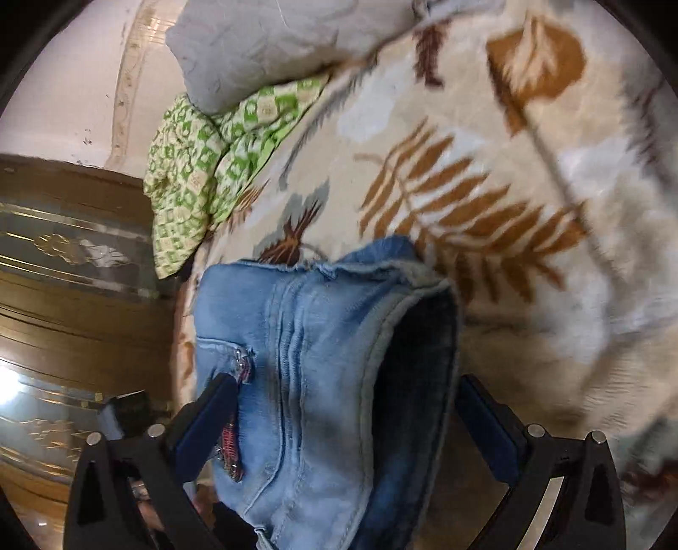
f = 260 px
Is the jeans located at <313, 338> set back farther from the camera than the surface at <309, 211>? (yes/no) No
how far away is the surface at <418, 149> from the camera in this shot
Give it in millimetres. 158 millimetres
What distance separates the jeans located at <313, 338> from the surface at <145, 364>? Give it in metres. 1.161 metres
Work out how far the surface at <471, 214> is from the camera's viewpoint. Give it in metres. 0.127 metres
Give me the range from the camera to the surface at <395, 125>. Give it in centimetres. 17.9 centimetres
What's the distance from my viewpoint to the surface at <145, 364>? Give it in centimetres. 86.3 centimetres
